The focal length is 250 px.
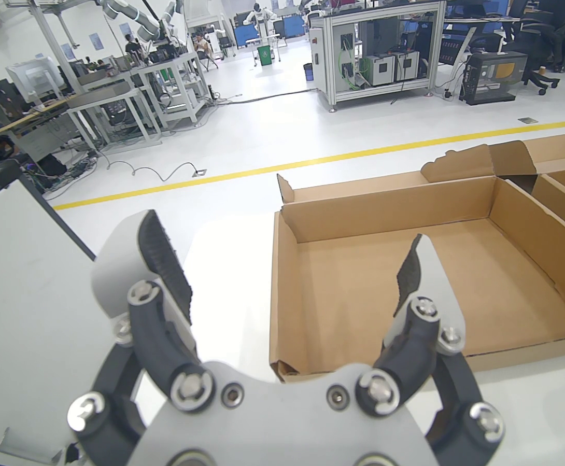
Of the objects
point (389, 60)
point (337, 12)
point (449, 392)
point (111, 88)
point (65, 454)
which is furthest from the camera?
point (111, 88)

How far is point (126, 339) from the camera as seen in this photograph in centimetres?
7.7

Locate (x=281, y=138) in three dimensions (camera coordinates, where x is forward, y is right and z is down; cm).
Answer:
(259.2, -1.3, -100.5)

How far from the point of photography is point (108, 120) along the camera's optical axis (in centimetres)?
356.4

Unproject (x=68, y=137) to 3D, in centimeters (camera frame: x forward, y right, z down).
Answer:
(318.7, -291.4, -129.6)

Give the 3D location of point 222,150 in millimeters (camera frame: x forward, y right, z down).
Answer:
(2625, -647, -883)

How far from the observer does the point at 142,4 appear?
304.3cm

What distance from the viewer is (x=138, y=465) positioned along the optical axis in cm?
4.8

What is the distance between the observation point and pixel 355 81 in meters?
2.802

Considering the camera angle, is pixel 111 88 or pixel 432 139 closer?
pixel 432 139

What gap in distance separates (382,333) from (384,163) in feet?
6.215

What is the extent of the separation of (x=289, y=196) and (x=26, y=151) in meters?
3.750

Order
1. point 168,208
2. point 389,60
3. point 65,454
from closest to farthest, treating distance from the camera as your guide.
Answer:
point 65,454 < point 168,208 < point 389,60

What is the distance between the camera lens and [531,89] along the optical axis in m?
2.477

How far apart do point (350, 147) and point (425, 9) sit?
171.4 cm

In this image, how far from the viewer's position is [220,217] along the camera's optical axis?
178.2 cm

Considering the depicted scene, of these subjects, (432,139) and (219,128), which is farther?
(219,128)

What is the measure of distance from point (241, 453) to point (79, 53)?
18.650 ft

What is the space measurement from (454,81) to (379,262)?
3483mm

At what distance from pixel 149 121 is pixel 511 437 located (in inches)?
164.62

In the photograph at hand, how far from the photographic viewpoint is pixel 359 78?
9.091 feet

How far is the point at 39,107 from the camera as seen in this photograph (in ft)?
9.190

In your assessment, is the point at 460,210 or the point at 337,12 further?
the point at 337,12
